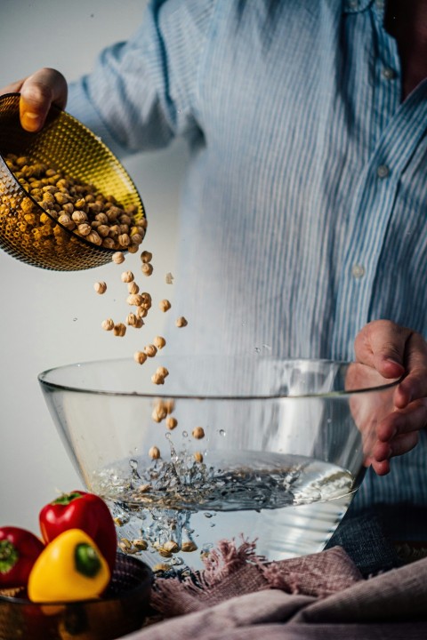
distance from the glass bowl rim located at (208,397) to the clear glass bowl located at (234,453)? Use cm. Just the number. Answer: 9.5
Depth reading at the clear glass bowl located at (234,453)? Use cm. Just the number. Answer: 87.6
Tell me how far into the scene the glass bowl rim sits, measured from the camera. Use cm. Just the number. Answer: 79.6
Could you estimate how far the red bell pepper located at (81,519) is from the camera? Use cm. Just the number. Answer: 79.3
